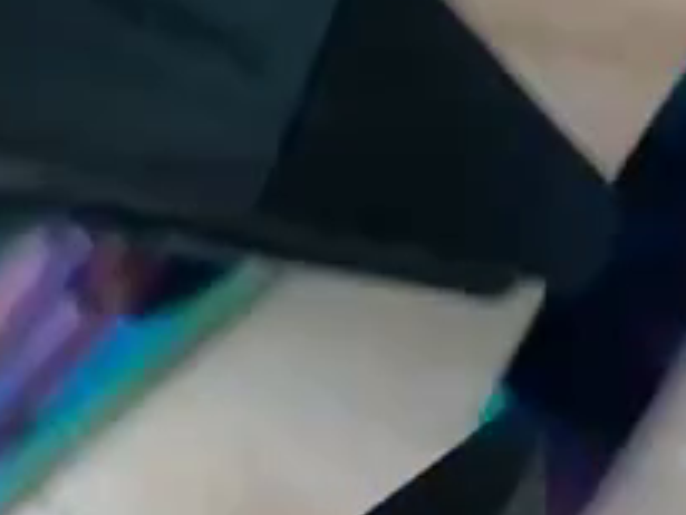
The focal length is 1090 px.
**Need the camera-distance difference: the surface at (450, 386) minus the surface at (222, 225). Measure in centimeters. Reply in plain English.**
The gap is 4.1 centimetres.

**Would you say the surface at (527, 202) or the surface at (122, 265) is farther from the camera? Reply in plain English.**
I think the surface at (122, 265).

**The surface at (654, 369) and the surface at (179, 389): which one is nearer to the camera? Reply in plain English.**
The surface at (654, 369) is the nearer one.

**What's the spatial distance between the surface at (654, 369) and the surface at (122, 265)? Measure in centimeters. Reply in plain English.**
Around 10.3 centimetres.

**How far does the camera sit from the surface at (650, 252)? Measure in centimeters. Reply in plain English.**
About 12.3 centimetres from the camera.

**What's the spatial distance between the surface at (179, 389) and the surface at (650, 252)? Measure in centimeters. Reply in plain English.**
Around 8.8 centimetres, point to point.

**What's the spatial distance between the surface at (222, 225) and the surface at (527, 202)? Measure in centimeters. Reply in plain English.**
It's about 3.2 centimetres.

